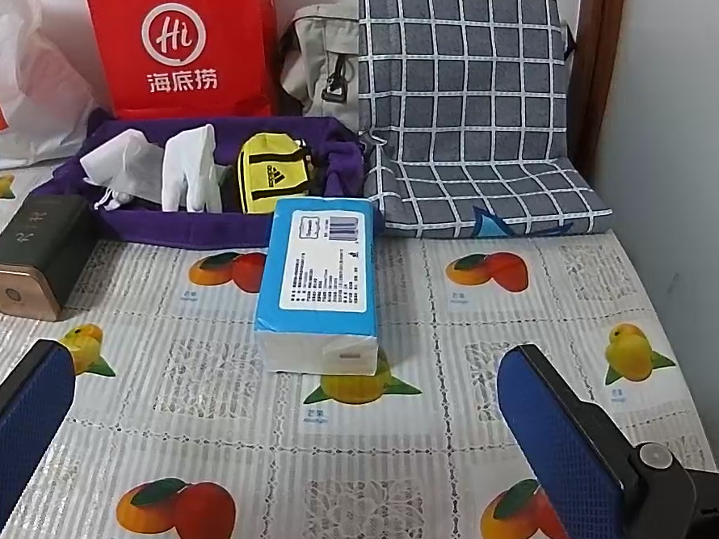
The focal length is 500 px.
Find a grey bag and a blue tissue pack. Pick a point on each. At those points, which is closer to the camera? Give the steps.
Grey bag: pixel (319, 44), depth ≈ 61.0 cm
Blue tissue pack: pixel (315, 310), depth ≈ 35.5 cm
Depths: 35.5 < 61.0
Closer to the camera: blue tissue pack
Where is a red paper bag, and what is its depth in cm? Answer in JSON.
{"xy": [185, 23], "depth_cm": 58.5}
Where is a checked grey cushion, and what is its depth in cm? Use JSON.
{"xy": [463, 81], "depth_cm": 55.0}
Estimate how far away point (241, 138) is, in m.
0.650
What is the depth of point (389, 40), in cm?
53.2
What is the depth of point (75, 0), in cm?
68.5
